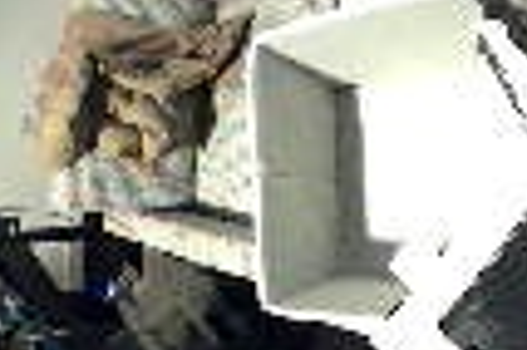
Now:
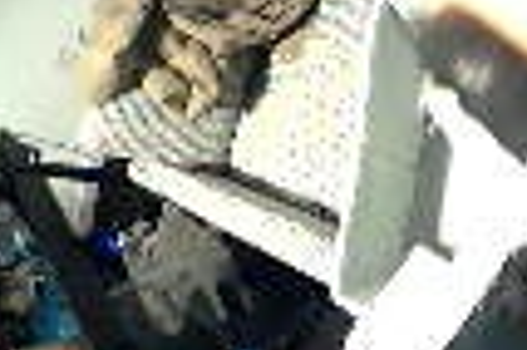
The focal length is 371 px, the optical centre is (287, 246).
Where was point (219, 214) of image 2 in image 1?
[196, 250]
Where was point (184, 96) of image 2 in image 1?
[138, 146]
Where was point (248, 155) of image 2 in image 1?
[211, 188]
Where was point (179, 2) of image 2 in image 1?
[118, 59]
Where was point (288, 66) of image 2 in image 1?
[231, 99]
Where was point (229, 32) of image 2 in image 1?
[169, 78]
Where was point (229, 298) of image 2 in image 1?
[220, 325]
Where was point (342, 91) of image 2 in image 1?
hidden
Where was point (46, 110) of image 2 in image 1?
[16, 182]
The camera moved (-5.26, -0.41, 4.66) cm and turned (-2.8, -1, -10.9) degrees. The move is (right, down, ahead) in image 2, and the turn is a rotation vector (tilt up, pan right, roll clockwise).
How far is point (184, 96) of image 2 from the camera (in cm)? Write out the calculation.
Same point in image 1: (138, 146)
Lens distortion: too large to triangulate
Estimated depth: about 80.4 cm
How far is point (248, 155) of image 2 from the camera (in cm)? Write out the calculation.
Same point in image 1: (211, 188)
Lens distortion: small
Without the rotation = (211, 188) rotated by (2.8, 1, 10.9) degrees = (231, 157)
Parallax in x = 231 - 248 = -17 px
Pixels from centre = 231 - 287 = -56 px
Depth = (focal length * move right - pixels from centre * move ahead) / parallax = (371 * (-5.26) - (-56) * 4.66) / (-17) = (-1951.46 - (-260.96)) / (-17) = -1690.5 / (-17) = 99.4 cm
